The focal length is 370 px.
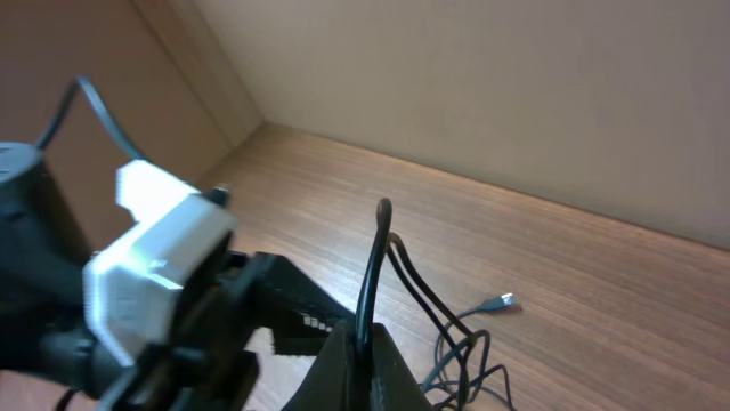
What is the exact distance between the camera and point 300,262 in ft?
2.091

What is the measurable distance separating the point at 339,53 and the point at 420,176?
0.844 feet

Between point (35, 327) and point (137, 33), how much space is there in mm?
730

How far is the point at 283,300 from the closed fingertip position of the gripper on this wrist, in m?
0.104

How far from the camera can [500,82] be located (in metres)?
0.479

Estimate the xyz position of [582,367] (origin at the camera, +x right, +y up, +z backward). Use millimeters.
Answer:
(248, -182, -411)

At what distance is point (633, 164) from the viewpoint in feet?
1.474

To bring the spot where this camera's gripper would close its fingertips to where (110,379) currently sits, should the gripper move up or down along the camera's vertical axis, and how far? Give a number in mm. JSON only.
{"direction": "down", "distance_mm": 43}

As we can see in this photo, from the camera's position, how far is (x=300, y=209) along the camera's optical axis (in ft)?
2.376

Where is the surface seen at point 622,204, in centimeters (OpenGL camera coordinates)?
(35.8, 0.0, -50.3)

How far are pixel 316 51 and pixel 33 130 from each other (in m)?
0.517

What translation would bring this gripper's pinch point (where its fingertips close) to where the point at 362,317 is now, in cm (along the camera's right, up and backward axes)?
(0.0, 0.6, 0.0)

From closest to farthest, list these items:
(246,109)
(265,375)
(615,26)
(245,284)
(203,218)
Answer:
(203,218)
(245,284)
(615,26)
(265,375)
(246,109)

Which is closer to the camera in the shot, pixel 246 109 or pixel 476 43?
pixel 476 43

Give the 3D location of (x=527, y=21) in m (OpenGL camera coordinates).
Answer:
(0.182, 0.200, -0.401)

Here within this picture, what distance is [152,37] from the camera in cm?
73.8

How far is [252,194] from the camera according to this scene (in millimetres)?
802

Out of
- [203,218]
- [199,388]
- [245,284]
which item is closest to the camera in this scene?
[203,218]

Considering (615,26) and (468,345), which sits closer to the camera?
(615,26)

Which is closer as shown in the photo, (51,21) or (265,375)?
(265,375)

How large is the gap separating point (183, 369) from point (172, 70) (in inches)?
31.35

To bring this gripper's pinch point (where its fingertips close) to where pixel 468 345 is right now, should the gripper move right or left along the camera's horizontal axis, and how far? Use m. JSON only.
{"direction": "right", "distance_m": 0.135}

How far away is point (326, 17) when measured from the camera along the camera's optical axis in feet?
1.911

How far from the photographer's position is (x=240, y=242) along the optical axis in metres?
0.717

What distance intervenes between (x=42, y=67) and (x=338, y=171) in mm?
542

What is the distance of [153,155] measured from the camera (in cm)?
81.2

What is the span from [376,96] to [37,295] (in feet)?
1.850
